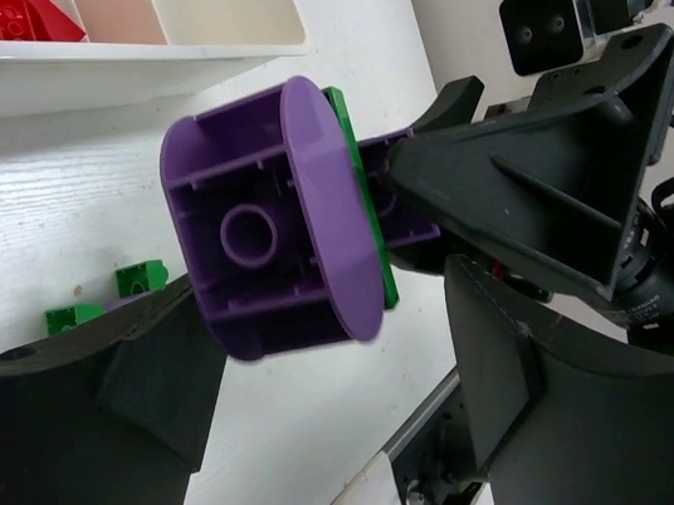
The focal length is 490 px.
In the camera image, the green lego near column 142, row 278 is absent from which side of the purple lego near column 259, row 181: left or right?
Answer:
right
Sorting detections by x ascending, would the green lego near column 142, row 278 come before or after an object sitting exactly at the image centre?
Answer:
before
If a lamp at the camera lit two equally pale objects, which would get less light, the green lego near column 142, row 278 or the purple lego near column 259, row 181?
Answer:
the green lego
If you ran a tape measure from the lens to each object, which of the green lego near column 142, row 278 or the purple lego near column 259, row 181 would give the larger reading?
Answer:
the green lego
